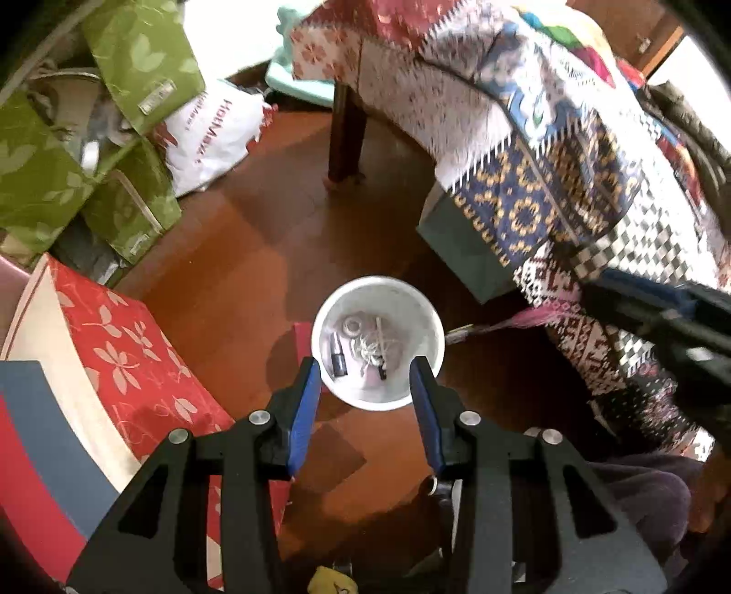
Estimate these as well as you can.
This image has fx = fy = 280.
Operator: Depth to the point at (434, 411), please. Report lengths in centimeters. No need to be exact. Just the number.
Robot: 8
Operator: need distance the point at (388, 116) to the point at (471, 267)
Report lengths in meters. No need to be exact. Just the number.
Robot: 0.37
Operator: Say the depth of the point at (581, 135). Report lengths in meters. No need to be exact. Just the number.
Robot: 0.19
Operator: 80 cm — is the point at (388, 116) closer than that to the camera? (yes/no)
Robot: Yes.
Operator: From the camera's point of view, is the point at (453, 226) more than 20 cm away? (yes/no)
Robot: Yes.
